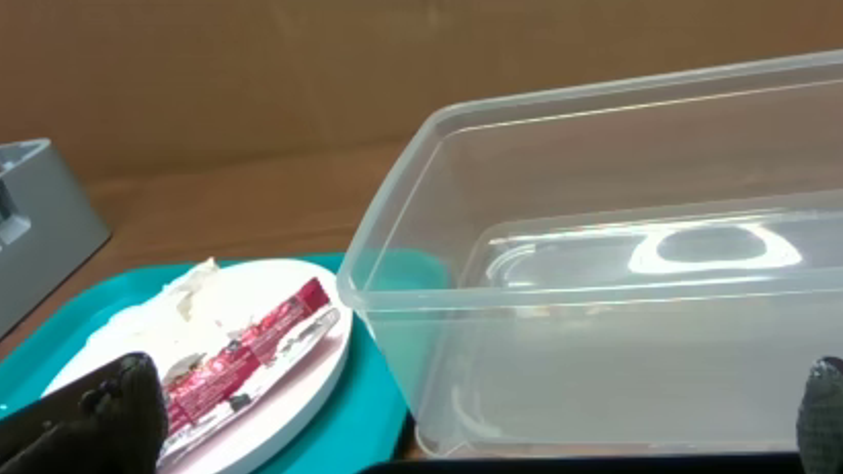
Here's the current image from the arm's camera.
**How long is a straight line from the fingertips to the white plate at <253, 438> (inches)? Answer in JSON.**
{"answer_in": 11.6}

